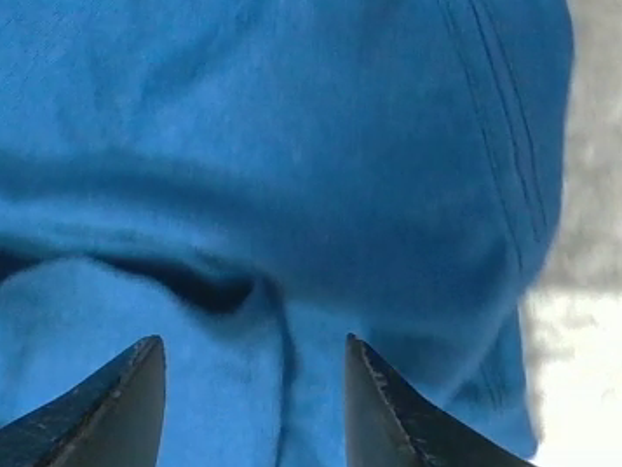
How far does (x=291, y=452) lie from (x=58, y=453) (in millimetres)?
123

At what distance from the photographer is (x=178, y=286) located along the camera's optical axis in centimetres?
17.1

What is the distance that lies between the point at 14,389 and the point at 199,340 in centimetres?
6.7

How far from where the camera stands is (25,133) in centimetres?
15.4

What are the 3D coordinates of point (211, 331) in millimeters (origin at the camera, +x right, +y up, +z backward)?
(-25, -25, -172)

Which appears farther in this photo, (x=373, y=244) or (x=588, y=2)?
(x=373, y=244)

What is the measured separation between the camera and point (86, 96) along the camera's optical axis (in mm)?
147

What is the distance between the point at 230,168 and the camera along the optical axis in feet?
0.481

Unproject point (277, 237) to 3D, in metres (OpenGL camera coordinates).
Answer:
(-0.007, -0.001, -0.153)

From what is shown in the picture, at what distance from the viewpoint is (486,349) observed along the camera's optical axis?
0.156 metres

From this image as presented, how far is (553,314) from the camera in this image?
0.159m

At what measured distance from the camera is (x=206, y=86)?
0.137m

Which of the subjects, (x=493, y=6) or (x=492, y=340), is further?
(x=492, y=340)

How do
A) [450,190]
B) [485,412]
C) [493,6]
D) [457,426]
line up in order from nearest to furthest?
[457,426]
[493,6]
[450,190]
[485,412]

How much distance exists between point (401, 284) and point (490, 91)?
46 mm

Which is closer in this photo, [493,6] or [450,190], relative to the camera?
[493,6]

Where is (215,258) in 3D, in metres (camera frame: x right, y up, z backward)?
(-0.023, -0.006, -0.161)

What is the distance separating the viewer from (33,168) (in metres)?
0.158

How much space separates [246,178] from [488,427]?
0.287 ft

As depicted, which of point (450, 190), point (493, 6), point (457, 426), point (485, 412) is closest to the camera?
point (457, 426)

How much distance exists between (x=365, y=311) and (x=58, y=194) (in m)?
0.076

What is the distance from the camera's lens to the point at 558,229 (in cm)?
14.6
